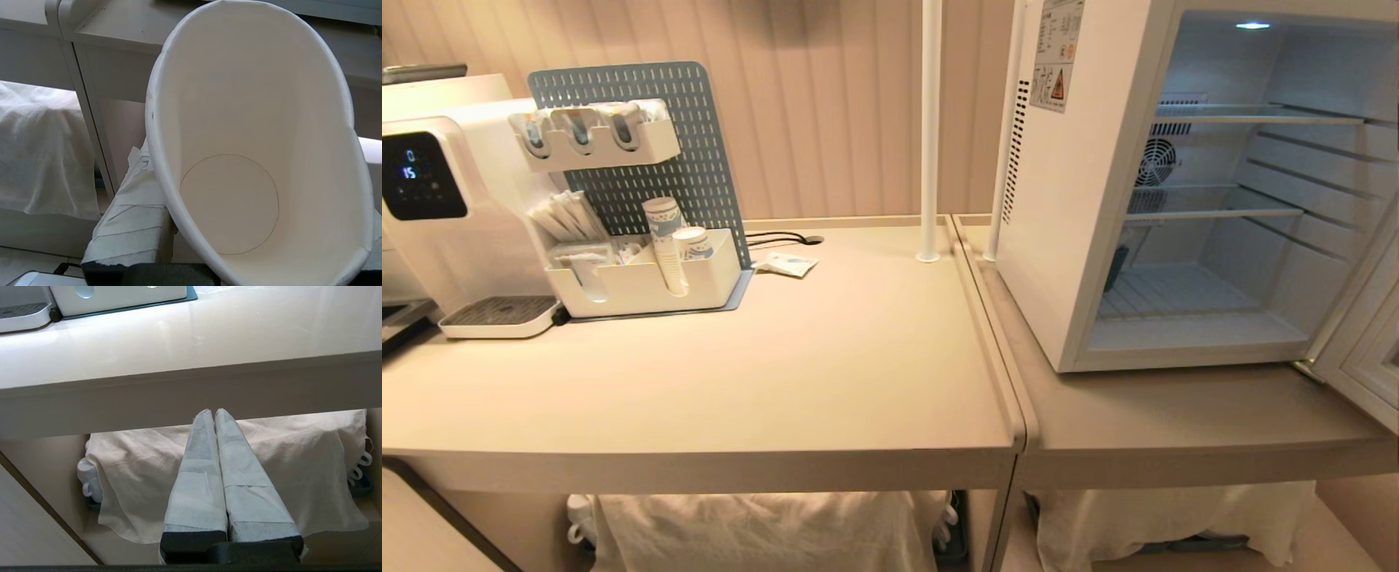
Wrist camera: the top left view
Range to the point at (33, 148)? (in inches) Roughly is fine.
That's 27 in.
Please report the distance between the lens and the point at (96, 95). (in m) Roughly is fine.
The camera is 0.43 m from the point at (96, 95).
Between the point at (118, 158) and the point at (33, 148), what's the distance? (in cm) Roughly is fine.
Straight line: 25 cm.
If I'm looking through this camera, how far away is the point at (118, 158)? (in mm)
Looks like 583 mm.
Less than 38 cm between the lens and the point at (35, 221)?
No.
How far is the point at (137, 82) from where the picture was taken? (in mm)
Roughly 396 mm from the viewpoint.
